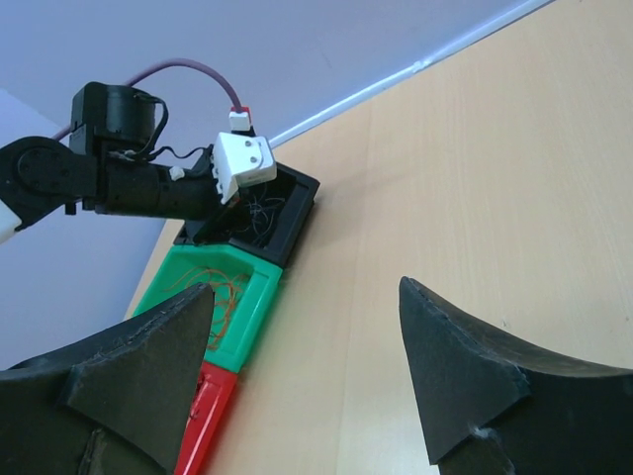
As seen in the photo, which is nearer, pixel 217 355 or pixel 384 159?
pixel 217 355

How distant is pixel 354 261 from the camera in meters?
0.410

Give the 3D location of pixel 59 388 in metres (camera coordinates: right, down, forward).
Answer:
(-0.041, 0.024, 0.062)

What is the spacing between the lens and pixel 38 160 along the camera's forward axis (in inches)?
11.99

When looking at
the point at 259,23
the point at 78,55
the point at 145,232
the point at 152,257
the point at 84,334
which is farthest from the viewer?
the point at 145,232

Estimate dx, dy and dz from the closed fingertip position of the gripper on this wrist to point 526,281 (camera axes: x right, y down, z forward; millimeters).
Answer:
(159, 11, 137)

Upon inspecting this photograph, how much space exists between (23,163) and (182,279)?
0.246 metres

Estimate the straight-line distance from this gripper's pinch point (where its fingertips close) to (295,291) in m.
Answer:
0.299

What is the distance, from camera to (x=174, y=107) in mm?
679

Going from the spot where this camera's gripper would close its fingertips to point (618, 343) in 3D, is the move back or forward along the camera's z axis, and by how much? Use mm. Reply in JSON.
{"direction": "forward", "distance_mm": 83}

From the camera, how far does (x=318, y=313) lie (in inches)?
15.86

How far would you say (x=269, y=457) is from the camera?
34.6cm

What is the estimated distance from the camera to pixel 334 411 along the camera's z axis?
13.00 inches

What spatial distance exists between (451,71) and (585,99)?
0.585ft

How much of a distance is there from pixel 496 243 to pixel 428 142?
164mm

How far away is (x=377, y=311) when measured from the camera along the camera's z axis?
35.8 centimetres

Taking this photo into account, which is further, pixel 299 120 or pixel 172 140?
pixel 172 140

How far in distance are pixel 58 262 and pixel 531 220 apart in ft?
2.425

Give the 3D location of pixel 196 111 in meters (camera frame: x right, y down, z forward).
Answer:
(-0.214, -0.225, 0.681)

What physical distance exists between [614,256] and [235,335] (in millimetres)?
330

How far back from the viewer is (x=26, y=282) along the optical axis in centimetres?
64.3

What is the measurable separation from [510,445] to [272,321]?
0.390 metres

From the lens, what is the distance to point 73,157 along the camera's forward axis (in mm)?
324

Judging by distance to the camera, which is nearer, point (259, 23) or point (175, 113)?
point (259, 23)

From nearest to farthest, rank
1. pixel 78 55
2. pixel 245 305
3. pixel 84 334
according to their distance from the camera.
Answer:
pixel 245 305 < pixel 78 55 < pixel 84 334

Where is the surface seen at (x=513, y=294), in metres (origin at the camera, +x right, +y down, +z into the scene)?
(0.144, 0.040, 0.287)

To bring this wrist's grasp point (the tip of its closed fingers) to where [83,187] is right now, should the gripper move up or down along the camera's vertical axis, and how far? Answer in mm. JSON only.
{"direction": "up", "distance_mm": 64}
